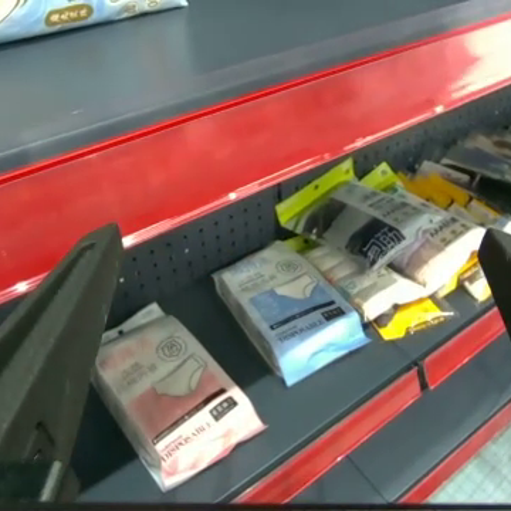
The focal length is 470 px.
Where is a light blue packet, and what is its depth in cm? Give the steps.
Pixel: (291, 305)
Endpoints: (248, 338), (328, 282)
Span in the image = sqrt((328 - 248)**2 + (338 - 282)**2) = 98 px
Physical span ~ 12.6 cm
Depth = focal length * physical span / span in the image = 470 * 12.6 / 98 = 60.4 cm
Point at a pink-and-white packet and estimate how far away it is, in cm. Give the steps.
Pixel: (178, 398)
Endpoints: (119, 424), (217, 363)
Span in the image = sqrt((217 - 119)**2 + (424 - 363)**2) = 115 px
Physical span ~ 12.3 cm
Depth = focal length * physical span / span in the image = 470 * 12.3 / 115 = 50.3 cm
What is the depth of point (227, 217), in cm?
66.4
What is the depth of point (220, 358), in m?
0.578
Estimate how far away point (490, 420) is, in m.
0.910
